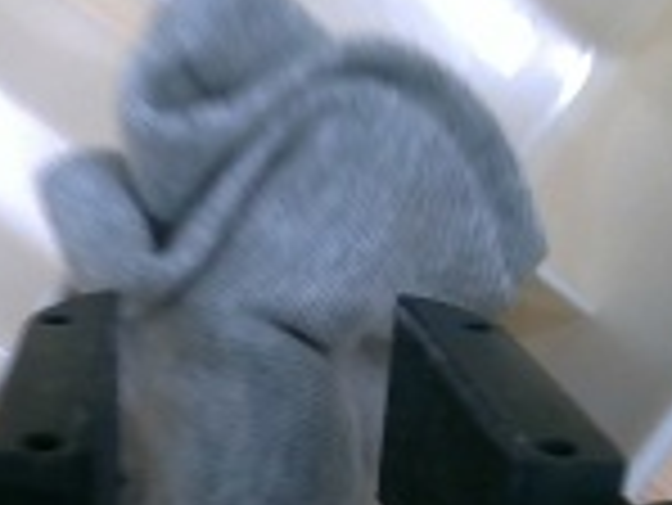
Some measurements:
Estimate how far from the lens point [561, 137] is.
Approx. 7.0 inches
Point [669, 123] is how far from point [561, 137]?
Approx. 1.1 inches
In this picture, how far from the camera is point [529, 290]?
Approx. 5.3 inches
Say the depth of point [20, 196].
Approx. 6.4 inches
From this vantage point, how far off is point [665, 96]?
Approx. 6.3 inches
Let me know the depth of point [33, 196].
Approx. 6.4 inches
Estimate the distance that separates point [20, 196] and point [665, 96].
Approx. 4.1 inches
